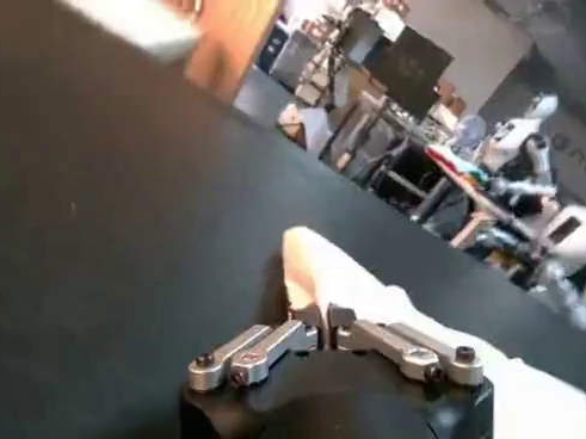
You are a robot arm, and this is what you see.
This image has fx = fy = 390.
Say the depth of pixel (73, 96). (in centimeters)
Approximately 32.2cm
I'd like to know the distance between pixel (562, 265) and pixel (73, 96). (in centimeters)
Approximately 226.7cm
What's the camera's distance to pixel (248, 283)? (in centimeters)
Approximately 25.8cm
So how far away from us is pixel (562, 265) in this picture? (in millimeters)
Approximately 1946mm
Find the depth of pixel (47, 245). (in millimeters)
Approximately 192mm
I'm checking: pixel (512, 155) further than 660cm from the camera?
No
